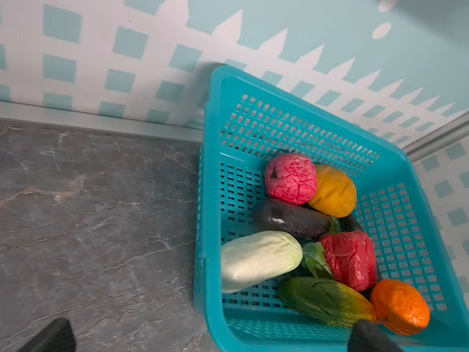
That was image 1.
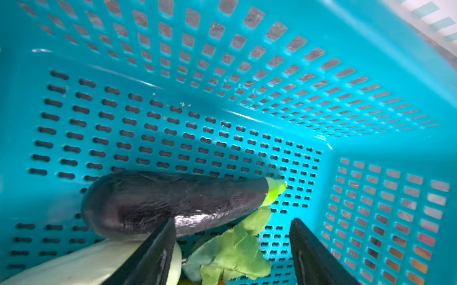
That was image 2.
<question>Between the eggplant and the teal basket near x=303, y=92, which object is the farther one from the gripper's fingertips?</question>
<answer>the teal basket</answer>
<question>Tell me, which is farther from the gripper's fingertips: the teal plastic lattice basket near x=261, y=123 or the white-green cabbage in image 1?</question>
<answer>the teal plastic lattice basket</answer>
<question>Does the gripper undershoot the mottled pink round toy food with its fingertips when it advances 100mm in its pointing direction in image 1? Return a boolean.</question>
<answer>true</answer>
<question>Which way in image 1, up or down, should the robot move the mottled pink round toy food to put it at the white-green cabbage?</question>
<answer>down</answer>
